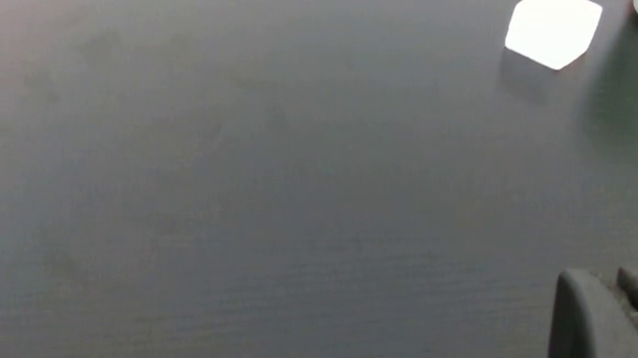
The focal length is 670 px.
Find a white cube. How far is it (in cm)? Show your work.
Location: (552, 25)
Edges: (513, 11), (590, 42)
Span in the image = √((590 − 513)² + (42 − 11)²) = 83 px
Physical span ≈ 4.8 cm
Distance = focal length × physical span ÷ span in the image = 670 × 4.8 ÷ 83 = 38.7 cm
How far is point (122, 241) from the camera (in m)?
0.254
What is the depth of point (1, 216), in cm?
26.0
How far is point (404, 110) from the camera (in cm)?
33.2
